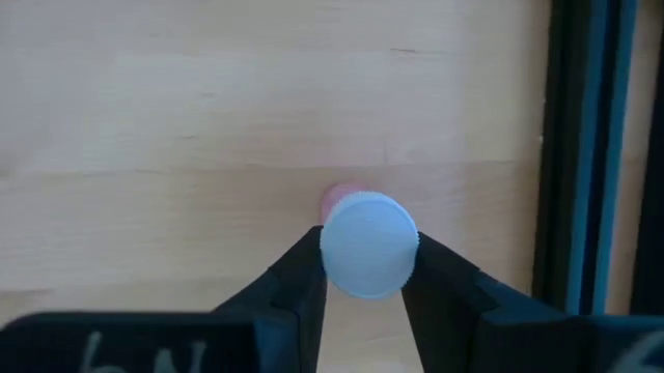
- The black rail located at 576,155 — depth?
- It's about 13.6 centimeters away.
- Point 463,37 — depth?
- It's about 14.1 centimeters away.
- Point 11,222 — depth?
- It's about 13.1 centimeters away.
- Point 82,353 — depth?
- It's about 3.5 centimeters away.
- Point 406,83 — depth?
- It's about 14.1 centimeters away.
